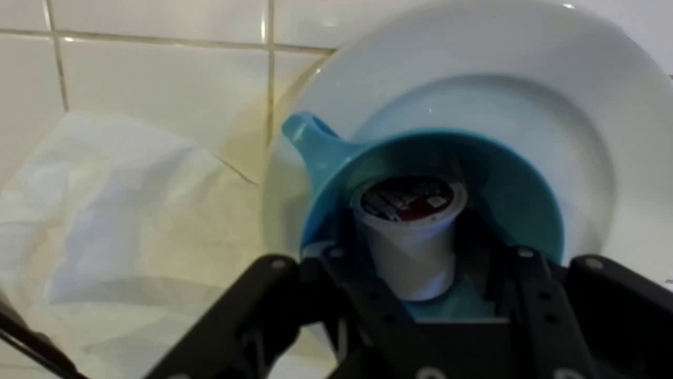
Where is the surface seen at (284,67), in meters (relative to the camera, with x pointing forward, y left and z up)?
(0.194, 0.027, 0.062)

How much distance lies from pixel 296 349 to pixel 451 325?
179 millimetres

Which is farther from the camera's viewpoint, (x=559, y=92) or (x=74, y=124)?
(x=74, y=124)

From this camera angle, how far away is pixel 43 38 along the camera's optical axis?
19.7 centimetres

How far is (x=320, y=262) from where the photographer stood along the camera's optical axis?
0.123 meters

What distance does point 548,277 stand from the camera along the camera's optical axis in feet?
0.353

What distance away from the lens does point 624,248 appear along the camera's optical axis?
7.79 inches

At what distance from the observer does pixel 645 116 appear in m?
0.173

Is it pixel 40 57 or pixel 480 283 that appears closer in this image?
pixel 480 283

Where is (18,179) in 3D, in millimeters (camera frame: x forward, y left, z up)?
(209, 172, 6)

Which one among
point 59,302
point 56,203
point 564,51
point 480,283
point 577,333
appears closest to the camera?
point 577,333

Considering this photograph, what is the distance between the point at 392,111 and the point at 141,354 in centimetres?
19.7

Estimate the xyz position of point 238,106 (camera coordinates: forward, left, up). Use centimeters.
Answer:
(20.2, 5.2, 4.4)

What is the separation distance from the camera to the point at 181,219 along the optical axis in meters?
0.220

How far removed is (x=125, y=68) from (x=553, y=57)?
20.6cm

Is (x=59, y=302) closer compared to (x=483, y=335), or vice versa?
(x=483, y=335)

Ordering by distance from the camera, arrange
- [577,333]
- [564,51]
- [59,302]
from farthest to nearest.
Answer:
1. [59,302]
2. [564,51]
3. [577,333]

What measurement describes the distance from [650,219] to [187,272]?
24.9 centimetres

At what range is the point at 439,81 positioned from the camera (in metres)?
0.178

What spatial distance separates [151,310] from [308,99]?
134 millimetres

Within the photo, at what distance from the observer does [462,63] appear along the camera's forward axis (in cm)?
17.3

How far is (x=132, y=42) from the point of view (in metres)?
0.195

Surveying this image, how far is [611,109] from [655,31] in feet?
0.147
